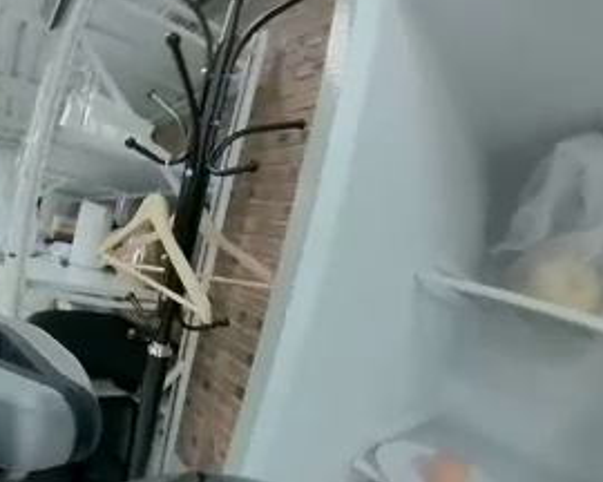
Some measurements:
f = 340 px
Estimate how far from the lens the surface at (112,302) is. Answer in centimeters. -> Close to 87.8 cm.
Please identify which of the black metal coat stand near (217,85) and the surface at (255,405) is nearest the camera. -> The surface at (255,405), it seems.
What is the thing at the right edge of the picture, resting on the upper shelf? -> It is a translucent plastic bag with something pale yellowish in it.
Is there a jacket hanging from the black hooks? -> No, there is no jacket on them.
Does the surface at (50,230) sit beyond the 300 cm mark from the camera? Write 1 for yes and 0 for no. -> 0
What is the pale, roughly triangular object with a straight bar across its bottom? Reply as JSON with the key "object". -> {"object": "clothes hanger"}
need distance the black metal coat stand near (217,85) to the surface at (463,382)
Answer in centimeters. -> Looks like 66.0 cm.
